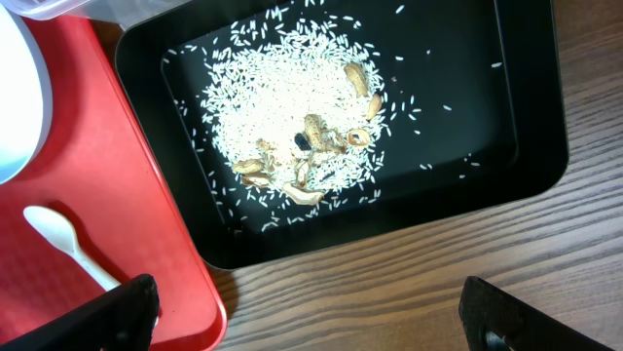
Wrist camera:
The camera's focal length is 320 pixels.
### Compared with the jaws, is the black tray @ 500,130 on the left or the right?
right

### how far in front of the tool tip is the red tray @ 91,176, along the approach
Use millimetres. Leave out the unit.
180

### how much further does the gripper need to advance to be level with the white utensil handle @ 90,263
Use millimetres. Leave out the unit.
159

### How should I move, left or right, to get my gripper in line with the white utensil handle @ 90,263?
left

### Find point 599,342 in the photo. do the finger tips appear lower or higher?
higher

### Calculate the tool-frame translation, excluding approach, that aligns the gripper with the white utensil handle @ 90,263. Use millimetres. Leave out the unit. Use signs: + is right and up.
[-206, -126]

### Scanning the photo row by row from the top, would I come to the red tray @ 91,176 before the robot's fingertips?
yep

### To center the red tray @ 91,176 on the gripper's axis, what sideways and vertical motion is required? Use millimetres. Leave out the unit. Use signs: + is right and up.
[-194, -47]

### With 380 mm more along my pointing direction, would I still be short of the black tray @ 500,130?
nope

